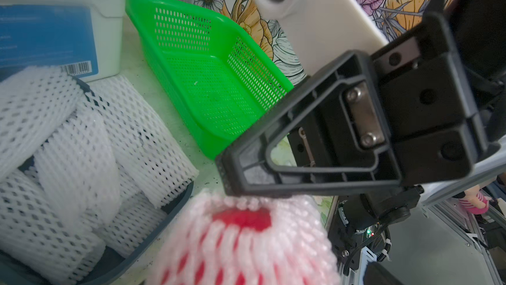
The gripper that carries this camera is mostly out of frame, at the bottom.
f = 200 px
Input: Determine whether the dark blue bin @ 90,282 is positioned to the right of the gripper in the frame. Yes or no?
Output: No.
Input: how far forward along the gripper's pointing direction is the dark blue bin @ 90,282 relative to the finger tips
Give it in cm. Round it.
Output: 4
